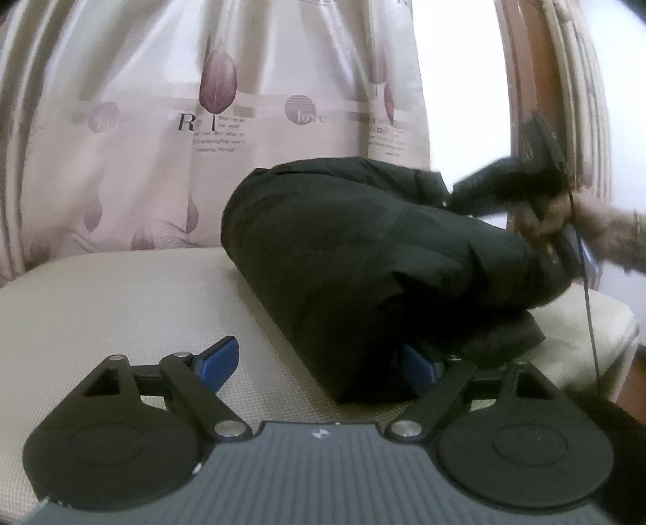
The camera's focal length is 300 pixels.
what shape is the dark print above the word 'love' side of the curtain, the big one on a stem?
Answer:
like a leaf, a pointed oval
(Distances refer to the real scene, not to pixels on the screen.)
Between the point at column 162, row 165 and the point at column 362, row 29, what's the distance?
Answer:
My estimate is 23.1 inches.
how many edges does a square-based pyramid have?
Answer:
eight edges
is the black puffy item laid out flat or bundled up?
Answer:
it's folded over into a thick bundle.
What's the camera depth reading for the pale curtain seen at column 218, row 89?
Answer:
19.3 inches.
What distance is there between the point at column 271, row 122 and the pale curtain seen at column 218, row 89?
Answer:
Estimated: 5.8 inches.
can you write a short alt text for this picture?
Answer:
a gripper's view of a bulky black item on a pale padded surface, with a hand holding a dark device beside it and printed curtains behind.
